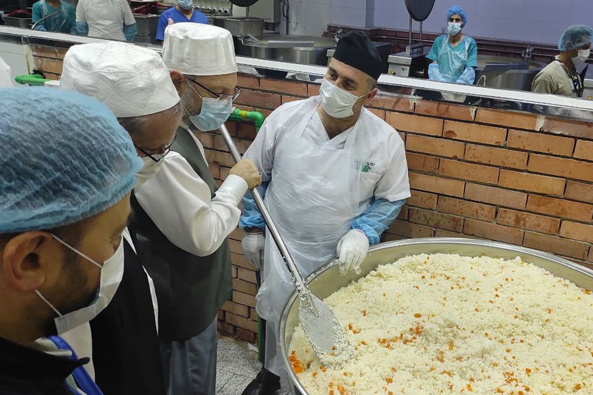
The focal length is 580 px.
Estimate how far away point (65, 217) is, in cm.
73.1
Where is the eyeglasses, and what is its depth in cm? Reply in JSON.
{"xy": [217, 96], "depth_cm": 146.2}
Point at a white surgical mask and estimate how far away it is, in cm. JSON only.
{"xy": [101, 294], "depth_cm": 88.2}
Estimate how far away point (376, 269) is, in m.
1.625
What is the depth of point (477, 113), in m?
1.604
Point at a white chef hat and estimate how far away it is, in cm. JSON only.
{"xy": [120, 77], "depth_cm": 111.5}
